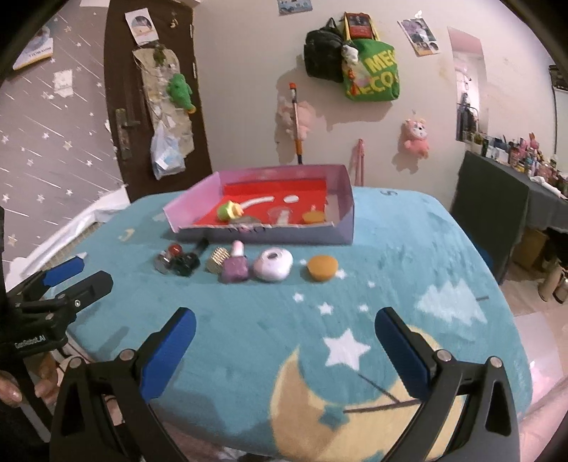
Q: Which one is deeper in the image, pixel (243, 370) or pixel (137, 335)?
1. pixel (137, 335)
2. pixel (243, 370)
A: 1. pixel (137, 335)
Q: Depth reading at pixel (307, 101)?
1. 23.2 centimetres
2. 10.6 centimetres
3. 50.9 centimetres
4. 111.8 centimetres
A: 4. 111.8 centimetres
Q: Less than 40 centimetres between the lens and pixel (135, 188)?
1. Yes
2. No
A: 2. No
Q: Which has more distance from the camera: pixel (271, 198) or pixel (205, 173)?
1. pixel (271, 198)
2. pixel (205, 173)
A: 2. pixel (205, 173)
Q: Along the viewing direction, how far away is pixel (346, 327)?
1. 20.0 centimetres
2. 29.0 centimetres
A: 1. 20.0 centimetres
